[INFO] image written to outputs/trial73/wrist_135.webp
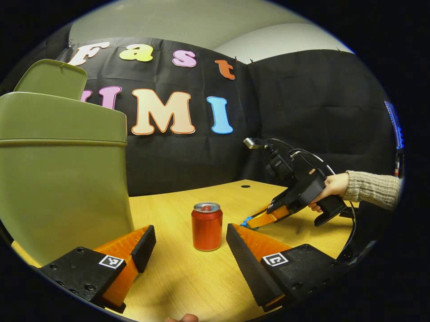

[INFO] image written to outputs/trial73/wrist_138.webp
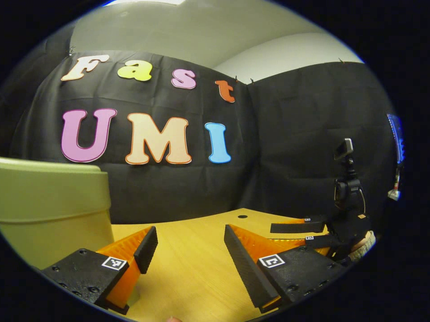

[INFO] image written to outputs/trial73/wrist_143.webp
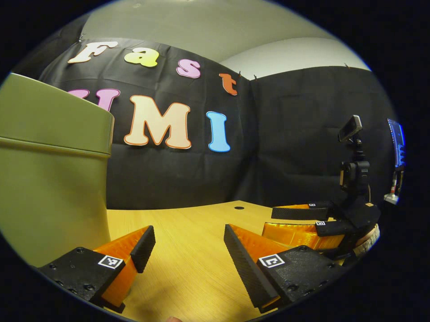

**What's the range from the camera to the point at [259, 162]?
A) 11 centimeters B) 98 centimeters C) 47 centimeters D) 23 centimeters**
B) 98 centimeters

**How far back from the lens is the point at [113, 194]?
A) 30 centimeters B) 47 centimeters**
B) 47 centimeters

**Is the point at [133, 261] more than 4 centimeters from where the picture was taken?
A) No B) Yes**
B) Yes

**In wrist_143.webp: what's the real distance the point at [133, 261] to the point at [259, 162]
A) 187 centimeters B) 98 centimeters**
B) 98 centimeters

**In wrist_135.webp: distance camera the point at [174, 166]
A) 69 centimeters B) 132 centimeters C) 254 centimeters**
A) 69 centimeters

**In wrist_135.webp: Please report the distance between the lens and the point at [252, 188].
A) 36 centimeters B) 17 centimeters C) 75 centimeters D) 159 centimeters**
C) 75 centimeters

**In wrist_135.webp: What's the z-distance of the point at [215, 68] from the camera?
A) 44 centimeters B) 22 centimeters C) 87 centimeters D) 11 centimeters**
C) 87 centimeters

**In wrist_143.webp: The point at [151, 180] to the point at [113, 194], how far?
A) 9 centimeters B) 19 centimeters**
B) 19 centimeters

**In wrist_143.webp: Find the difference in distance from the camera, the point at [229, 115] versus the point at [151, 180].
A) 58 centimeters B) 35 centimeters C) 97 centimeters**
B) 35 centimeters

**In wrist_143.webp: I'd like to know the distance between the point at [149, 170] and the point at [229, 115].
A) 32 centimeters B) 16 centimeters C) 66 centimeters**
C) 66 centimeters

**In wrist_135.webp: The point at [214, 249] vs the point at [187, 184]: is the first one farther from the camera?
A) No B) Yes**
A) No

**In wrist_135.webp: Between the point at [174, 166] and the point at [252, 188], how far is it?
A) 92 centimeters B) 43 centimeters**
B) 43 centimeters

